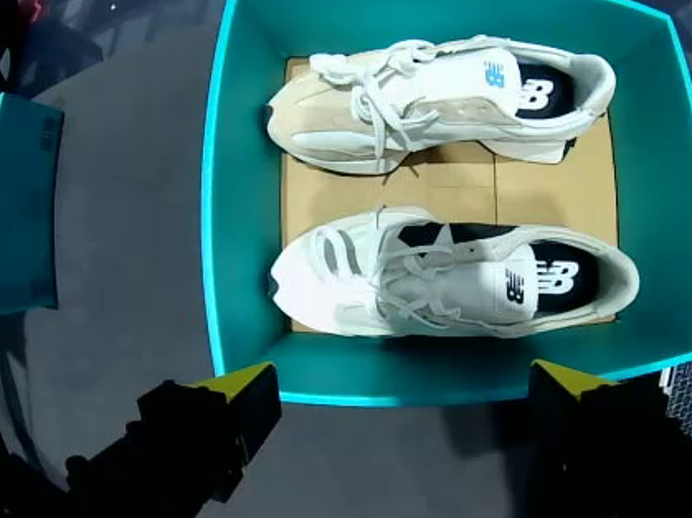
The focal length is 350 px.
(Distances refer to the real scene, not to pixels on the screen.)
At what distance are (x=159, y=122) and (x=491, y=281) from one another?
1.330ft

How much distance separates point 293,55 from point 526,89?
233mm

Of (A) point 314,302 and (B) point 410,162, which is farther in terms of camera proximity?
(B) point 410,162

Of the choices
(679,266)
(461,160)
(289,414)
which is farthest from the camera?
(289,414)

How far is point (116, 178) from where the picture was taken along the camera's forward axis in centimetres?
38.1

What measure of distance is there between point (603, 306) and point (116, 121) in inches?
22.79

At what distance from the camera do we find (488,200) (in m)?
0.310

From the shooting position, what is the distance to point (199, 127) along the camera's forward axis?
358 millimetres

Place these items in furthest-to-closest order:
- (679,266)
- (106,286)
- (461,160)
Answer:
(106,286) → (461,160) → (679,266)

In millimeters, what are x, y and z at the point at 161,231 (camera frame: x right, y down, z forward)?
(-220, -29, 373)

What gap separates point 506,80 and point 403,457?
15.09 inches

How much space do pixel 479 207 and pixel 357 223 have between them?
0.126 meters

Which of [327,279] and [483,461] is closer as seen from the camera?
[327,279]

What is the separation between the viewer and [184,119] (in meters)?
0.360

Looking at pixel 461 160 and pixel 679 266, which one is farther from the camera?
pixel 461 160

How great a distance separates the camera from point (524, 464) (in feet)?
1.073

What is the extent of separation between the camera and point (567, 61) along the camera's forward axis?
20.5 centimetres

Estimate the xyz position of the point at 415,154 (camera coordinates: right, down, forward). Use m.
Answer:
(0.064, -0.099, 0.314)

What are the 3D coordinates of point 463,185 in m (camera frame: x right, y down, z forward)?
(0.110, -0.070, 0.313)

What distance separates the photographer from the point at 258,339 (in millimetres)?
273

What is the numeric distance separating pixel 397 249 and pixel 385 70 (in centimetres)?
13.0

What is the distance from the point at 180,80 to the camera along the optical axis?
1.177 feet

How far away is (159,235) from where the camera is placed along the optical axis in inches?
14.70
